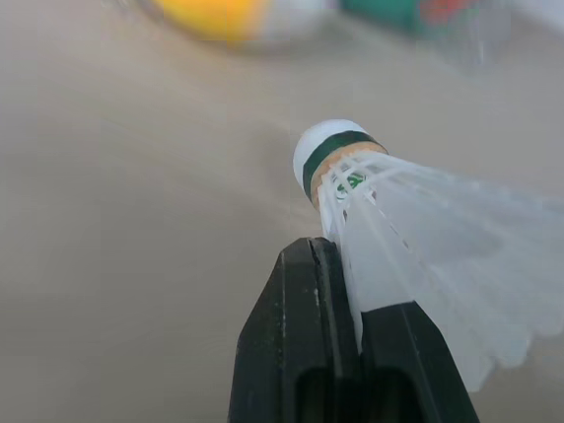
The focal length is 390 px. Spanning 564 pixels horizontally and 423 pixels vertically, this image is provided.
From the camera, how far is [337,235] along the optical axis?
0.09 metres

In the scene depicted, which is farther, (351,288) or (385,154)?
(385,154)

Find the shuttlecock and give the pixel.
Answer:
[409, 225]

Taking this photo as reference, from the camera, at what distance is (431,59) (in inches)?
9.46

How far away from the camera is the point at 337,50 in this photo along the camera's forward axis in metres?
0.21

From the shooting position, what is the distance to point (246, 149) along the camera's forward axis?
0.455 ft

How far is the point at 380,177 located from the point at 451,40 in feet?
0.67

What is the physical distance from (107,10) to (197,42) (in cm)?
4.5

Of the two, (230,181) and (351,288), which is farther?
(230,181)

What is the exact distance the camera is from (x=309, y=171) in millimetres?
121

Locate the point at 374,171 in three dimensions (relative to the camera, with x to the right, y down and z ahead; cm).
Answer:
(2.6, -1.1, 10.8)

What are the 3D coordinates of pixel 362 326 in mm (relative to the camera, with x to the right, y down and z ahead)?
(13, 19, 63)

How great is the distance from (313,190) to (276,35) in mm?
116

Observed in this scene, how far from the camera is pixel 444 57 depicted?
24.7 centimetres

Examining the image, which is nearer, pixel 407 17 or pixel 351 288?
pixel 351 288

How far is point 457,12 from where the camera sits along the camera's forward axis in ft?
0.82

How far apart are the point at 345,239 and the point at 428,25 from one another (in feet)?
0.73

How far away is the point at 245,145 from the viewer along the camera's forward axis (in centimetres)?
14.1
